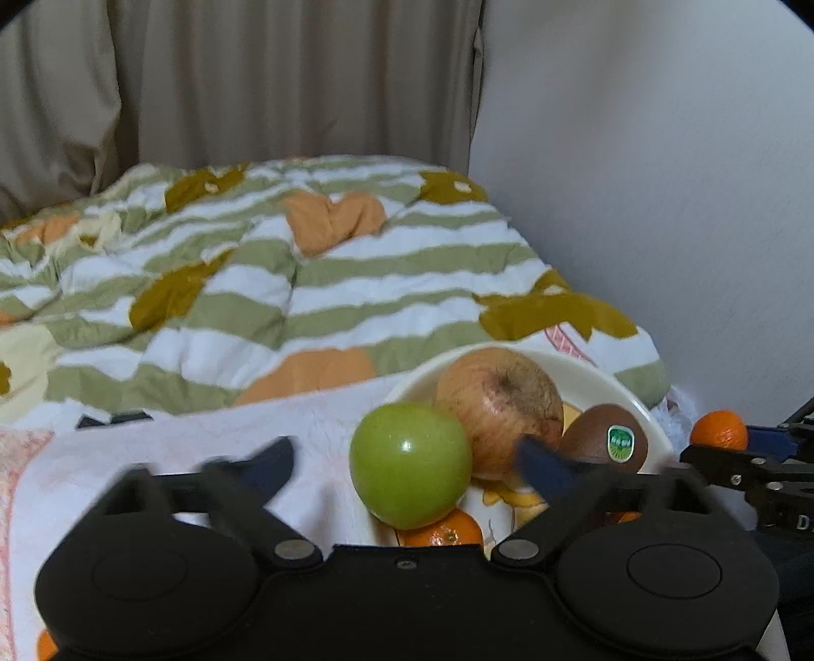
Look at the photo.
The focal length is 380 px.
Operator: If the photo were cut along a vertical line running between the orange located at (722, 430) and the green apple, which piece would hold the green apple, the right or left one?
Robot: left
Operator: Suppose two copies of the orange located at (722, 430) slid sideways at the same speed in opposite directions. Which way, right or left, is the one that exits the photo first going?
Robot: right
